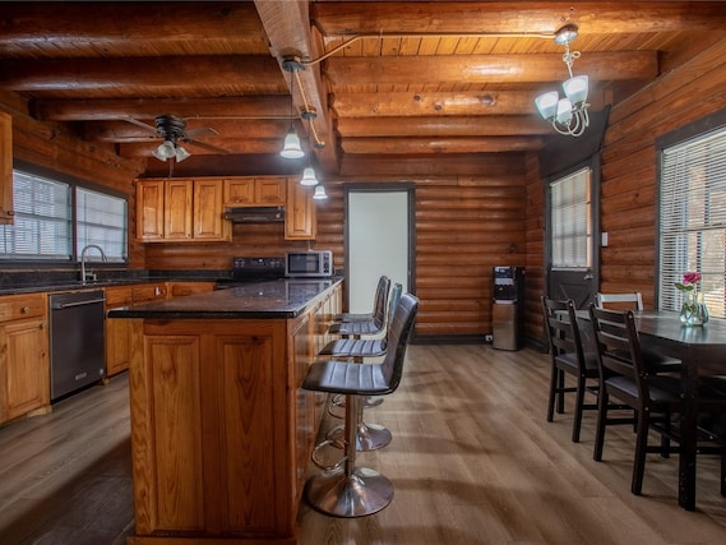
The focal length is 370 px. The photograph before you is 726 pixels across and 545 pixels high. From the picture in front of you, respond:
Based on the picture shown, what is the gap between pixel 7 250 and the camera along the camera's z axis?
3312 millimetres

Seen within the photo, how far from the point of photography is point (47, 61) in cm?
298

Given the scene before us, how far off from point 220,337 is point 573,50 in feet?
11.2

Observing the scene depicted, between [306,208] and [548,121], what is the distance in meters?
3.05

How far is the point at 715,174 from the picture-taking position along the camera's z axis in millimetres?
2599

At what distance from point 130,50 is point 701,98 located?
419 centimetres

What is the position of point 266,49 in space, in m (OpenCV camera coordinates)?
(-0.74, -1.71, 2.85)

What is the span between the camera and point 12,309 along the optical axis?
2.60 metres

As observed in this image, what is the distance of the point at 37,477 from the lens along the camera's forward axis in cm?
198

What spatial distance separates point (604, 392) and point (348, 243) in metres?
3.82

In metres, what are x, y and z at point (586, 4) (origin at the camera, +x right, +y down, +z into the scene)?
(1.40, -1.68, 2.38)

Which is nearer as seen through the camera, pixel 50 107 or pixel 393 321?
pixel 393 321

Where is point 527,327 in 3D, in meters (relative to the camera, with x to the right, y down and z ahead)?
(2.28, 0.76, 5.23)

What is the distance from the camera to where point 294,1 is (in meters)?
1.81

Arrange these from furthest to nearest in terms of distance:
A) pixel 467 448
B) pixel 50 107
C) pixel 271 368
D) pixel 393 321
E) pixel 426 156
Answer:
1. pixel 426 156
2. pixel 50 107
3. pixel 467 448
4. pixel 393 321
5. pixel 271 368

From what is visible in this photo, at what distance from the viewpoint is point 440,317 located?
17.8 feet

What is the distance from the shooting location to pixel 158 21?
94.0 inches

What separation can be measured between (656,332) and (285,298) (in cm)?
196

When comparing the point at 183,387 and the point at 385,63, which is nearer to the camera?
the point at 183,387

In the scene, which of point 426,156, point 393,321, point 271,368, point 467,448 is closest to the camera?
point 271,368

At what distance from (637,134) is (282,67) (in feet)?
9.84

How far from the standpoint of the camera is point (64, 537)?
1.55 m

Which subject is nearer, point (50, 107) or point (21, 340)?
point (21, 340)
